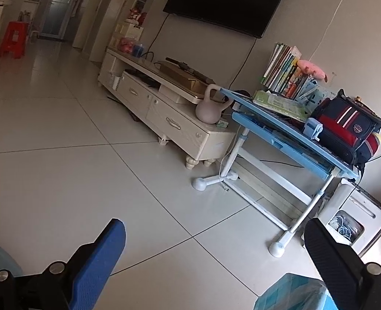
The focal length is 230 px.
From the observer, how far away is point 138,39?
2.328 m

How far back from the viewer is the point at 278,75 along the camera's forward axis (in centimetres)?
120.1

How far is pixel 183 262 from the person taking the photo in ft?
2.643

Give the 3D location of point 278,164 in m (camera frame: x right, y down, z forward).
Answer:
(0.577, 0.058, 1.418)

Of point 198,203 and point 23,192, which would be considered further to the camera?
point 198,203

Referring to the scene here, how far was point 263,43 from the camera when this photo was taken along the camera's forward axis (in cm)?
141.5

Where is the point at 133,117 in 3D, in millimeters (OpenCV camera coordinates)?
(-477, -314, 1843)

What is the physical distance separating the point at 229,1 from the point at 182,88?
2.845ft

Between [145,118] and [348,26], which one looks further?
[145,118]

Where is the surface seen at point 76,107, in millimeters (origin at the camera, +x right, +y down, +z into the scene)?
(-902, -366, 1585)

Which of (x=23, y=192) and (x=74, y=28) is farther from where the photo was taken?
(x=74, y=28)

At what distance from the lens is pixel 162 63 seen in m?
1.721

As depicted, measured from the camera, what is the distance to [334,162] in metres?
0.748

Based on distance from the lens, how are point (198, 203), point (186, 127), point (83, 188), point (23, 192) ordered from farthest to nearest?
point (186, 127)
point (198, 203)
point (83, 188)
point (23, 192)

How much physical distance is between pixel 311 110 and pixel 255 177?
63.9cm

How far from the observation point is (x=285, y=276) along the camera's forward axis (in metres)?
0.498

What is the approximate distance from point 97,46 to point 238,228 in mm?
3462

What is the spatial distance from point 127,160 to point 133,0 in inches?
105.61

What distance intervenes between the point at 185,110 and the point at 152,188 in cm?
59.1

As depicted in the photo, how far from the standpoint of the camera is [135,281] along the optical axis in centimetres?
65.3

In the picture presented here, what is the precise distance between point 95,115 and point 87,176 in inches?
29.97

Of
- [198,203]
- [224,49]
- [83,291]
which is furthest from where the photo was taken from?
[224,49]

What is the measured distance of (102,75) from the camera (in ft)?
7.080
